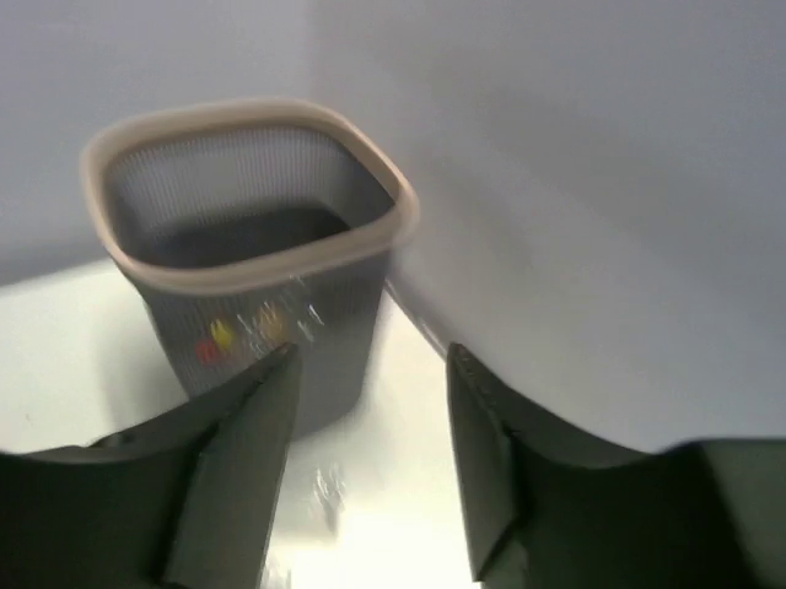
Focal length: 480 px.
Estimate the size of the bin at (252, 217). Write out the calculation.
Real span: about 25.4 cm
Edges: (87, 199), (381, 293)
Span in pixels = sqrt((381 - 87)^2 + (293 - 199)^2) = 309 px
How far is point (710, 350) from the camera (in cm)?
39.1
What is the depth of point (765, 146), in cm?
31.2
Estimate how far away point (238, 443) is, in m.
0.100
